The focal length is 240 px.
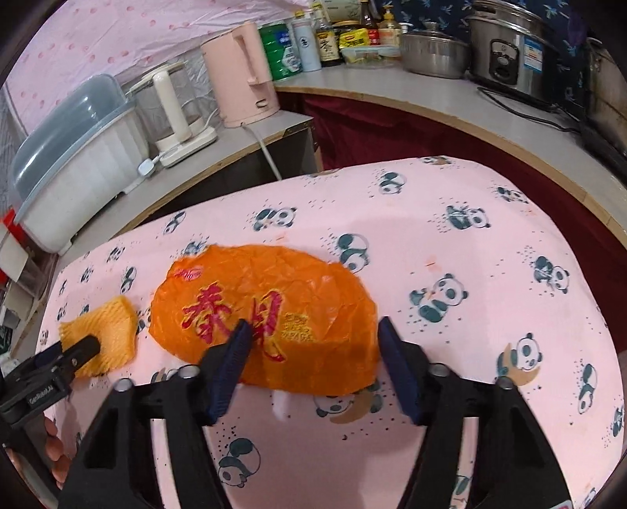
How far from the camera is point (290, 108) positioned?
0.539m

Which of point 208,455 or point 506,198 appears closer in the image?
point 208,455

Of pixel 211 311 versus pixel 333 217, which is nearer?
pixel 211 311

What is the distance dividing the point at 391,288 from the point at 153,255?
0.221 meters

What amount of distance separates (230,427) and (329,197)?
7.21 inches

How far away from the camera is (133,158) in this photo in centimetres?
37.4

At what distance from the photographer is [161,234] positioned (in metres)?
0.223

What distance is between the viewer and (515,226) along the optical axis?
0.142 m

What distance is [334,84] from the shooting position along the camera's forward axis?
0.397 metres

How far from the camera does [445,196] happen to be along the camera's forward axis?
17.5 cm

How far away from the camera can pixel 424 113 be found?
264 mm

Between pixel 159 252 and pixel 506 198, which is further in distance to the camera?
pixel 159 252

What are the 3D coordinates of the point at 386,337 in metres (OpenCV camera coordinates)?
(0.031, 0.032, 0.098)

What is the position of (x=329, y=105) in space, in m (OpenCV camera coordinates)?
(0.030, -0.334, 0.435)

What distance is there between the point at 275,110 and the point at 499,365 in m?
0.611

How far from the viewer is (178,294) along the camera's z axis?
12.8 centimetres

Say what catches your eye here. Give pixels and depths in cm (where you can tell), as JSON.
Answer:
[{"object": "steel pot", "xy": [435, 51]}, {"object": "rice cooker", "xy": [509, 51]}, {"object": "pink kettle", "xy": [243, 70], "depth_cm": 38.0}, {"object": "sleeve", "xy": [105, 333]}]

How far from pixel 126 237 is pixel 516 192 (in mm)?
446
